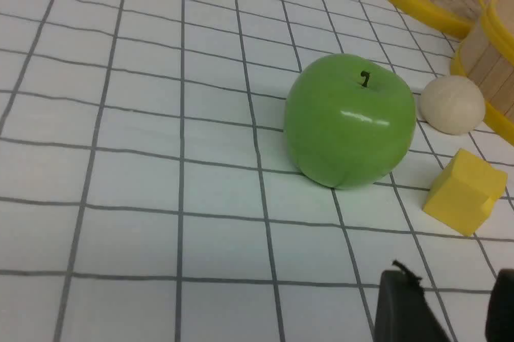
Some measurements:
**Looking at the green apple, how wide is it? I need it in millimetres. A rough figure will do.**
75 millimeters.

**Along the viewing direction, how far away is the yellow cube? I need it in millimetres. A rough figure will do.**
282 millimeters.

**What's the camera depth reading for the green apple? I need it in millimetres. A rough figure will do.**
247 millimeters.

